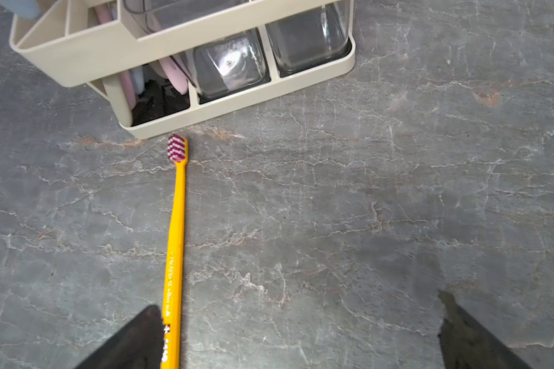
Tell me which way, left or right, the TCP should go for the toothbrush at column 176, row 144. Left
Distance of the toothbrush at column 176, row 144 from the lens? ~25.3 centimeters
